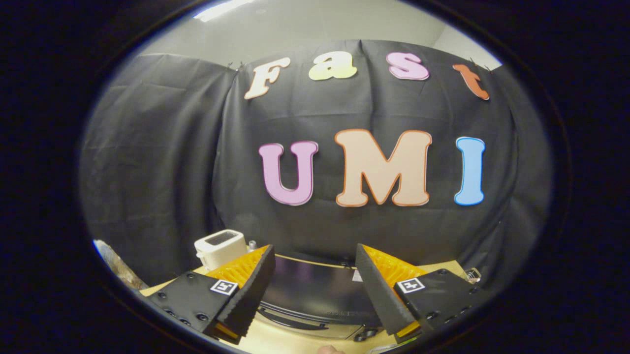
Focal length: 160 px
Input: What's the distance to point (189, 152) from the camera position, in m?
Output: 0.600 metres.
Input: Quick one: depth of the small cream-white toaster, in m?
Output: 0.445 metres.
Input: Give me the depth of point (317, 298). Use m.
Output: 0.375 metres.
